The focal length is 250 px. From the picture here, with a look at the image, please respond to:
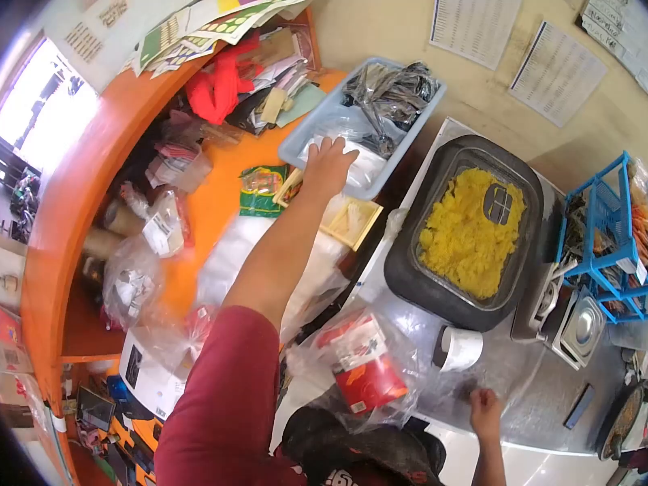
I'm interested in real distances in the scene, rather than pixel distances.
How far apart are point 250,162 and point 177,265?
38.9 centimetres

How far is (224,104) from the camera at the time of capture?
49.9 centimetres

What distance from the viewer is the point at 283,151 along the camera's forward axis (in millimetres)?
615

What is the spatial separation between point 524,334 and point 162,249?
1.040 m

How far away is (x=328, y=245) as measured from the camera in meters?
0.587

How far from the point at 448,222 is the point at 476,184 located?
0.488 feet

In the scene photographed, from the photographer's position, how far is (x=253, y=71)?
22.89 inches

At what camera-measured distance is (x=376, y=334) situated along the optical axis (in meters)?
0.417

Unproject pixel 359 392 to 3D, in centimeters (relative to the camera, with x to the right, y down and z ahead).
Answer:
(6.0, 27.8, 40.2)

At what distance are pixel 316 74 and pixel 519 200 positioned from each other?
2.705 feet

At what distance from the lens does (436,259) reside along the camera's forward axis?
0.509 metres

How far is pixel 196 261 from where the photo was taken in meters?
0.678

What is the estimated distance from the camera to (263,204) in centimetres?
62.0

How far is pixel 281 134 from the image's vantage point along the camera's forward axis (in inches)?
29.42

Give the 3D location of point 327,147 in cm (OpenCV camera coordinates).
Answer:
(0.4, -19.1, 47.5)

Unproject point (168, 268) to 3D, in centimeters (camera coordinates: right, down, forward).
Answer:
(-47.4, 7.6, 64.7)

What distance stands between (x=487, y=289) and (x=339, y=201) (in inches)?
15.91

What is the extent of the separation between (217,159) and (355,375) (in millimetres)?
737
